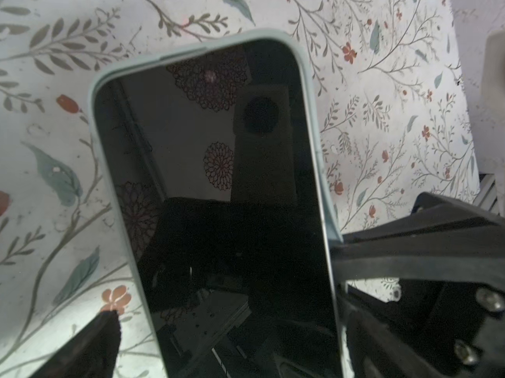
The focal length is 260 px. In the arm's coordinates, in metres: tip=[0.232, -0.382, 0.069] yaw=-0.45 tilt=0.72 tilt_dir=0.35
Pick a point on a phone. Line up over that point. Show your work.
Phone: pixel (217, 207)
Going straight down, the gripper lands at: (214, 313)
Gap right in the image ≈ -0.003 m
Gap up in the image ≈ 0.039 m
Image right, in the arm's axes = (cos(yaw), sin(yaw)) = (cos(-0.45), sin(-0.45)) = (0.900, -0.435)
Image up, in the arm's axes = (-sin(yaw), cos(yaw)) = (0.435, 0.900)
Move = gap right × image right + gap up × image up = -0.003 × (0.900, -0.435) + 0.039 × (0.435, 0.900) = (0.014, 0.036) m
Goal = tip + move = (0.232, -0.382) + (0.014, 0.036) = (0.246, -0.346) m
Distance to move = √(0.014² + 0.036²) = 0.039 m
Lined up already (within 0.02 m)? 0.039 ≥ 0.02, so no
